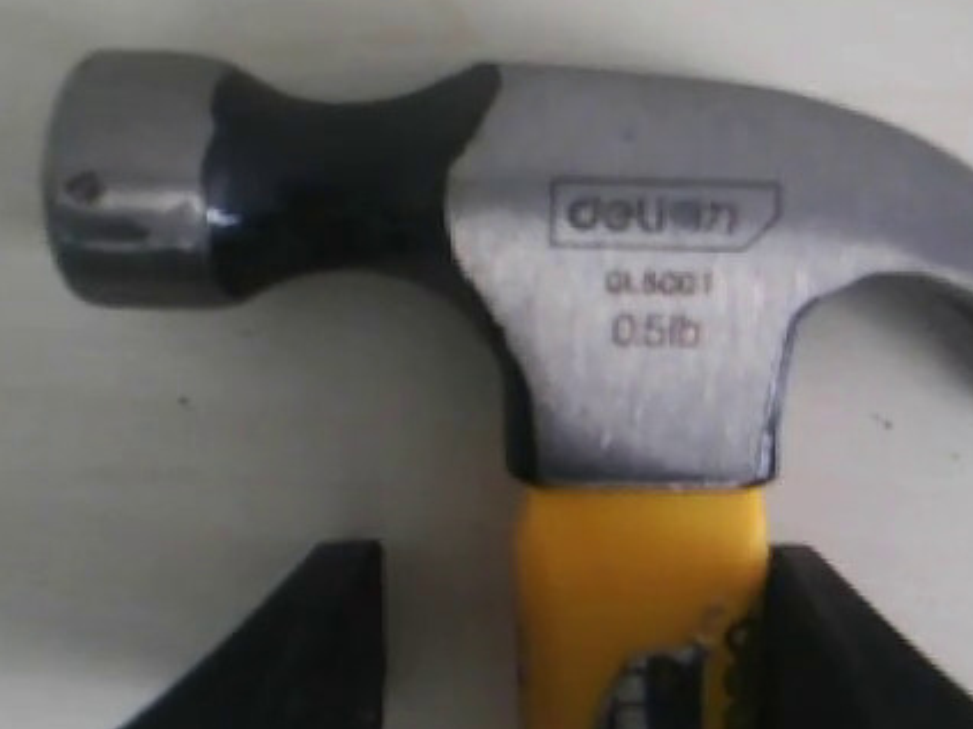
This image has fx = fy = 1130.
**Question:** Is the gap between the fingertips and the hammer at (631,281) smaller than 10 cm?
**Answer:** Yes.

